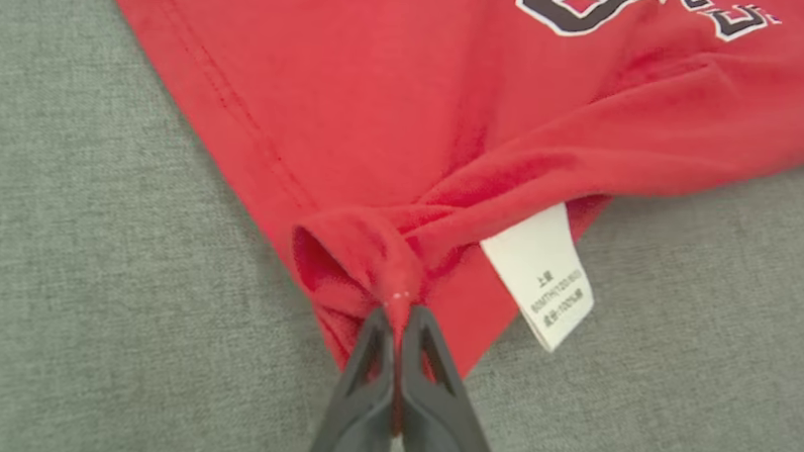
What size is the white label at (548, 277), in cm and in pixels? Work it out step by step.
True span ~ 2.9 cm
Edges: (521, 222), (573, 329)
Apparent span = sqrt((573 - 521)**2 + (329 - 222)**2) = 119 px
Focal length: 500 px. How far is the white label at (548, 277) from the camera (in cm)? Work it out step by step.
Distance from the camera = focal length * true span / apparent span = 500 * 2.9 / 119 = 12.2 cm
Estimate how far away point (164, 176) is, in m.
0.128
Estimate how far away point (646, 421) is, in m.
0.140
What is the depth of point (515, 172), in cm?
12.6
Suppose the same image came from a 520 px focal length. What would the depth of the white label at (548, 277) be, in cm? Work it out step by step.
Distance from the camera = focal length * true span / apparent span = 520 * 2.9 / 119 = 12.7 cm
